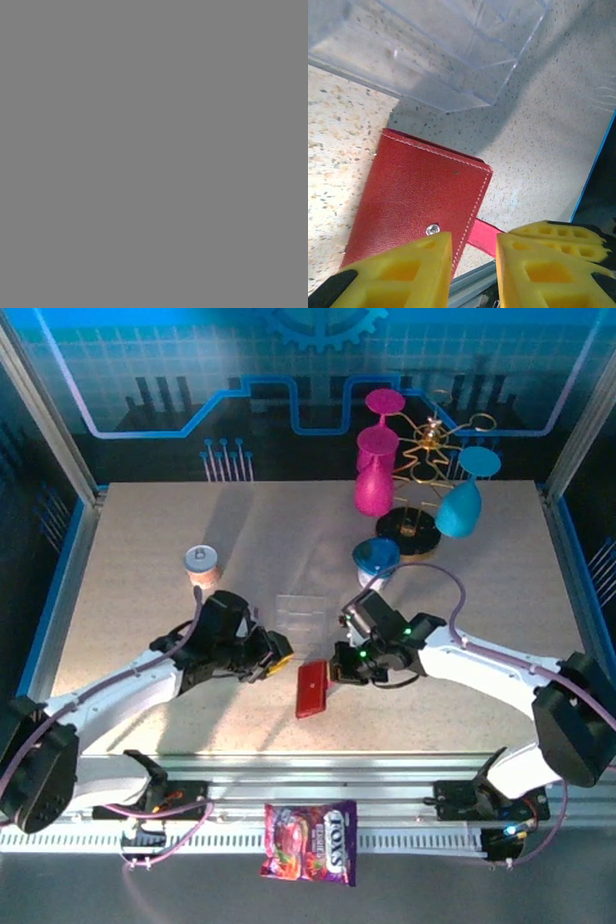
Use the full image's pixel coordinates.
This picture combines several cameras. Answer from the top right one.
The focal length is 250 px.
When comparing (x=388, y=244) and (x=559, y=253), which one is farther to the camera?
(x=388, y=244)

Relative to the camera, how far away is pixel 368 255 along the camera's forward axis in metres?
0.163

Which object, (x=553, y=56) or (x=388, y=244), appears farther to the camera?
(x=553, y=56)

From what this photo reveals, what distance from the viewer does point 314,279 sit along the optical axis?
167 millimetres

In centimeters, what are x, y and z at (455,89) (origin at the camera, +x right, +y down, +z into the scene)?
(-0.5, -5.1, 19.8)

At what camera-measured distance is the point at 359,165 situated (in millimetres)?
162

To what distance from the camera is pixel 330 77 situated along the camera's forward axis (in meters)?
0.133

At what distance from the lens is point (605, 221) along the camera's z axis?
2.071 feet

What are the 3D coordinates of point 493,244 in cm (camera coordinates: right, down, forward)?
(2.2, 6.3, 17.5)

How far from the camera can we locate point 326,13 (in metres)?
0.121

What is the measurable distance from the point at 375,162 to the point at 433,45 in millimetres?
87

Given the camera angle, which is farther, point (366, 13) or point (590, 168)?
point (590, 168)

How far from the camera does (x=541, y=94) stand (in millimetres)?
302

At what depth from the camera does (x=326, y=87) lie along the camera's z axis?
13.3cm

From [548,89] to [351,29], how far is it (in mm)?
248

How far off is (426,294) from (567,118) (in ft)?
1.274

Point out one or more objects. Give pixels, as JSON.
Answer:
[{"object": "clear acrylic tray", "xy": [426, 52]}]

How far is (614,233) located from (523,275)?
0.162 meters
